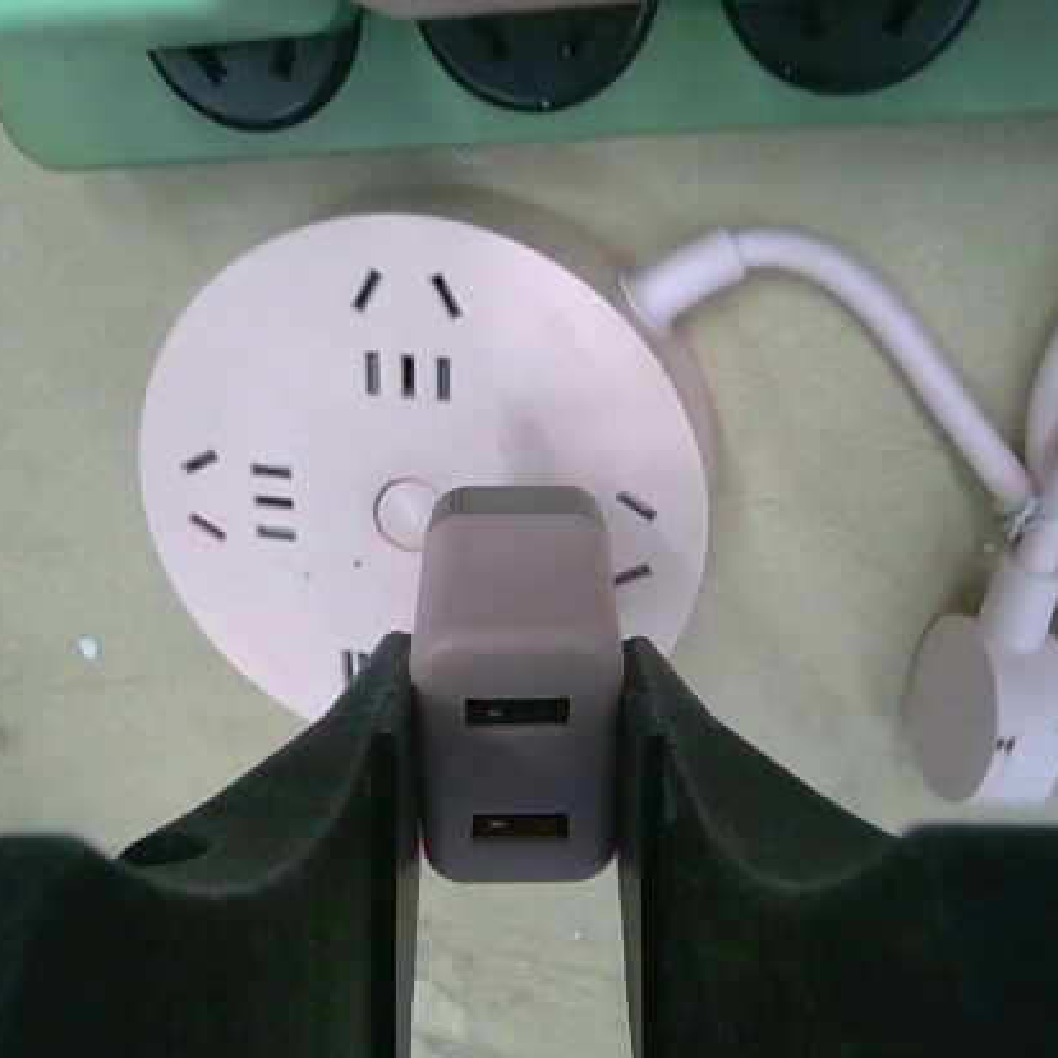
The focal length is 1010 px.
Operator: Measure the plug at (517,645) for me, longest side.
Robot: 5.6 centimeters
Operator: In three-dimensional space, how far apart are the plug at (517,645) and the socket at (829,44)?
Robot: 9.5 centimeters
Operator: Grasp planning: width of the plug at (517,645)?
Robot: 2.5 centimeters
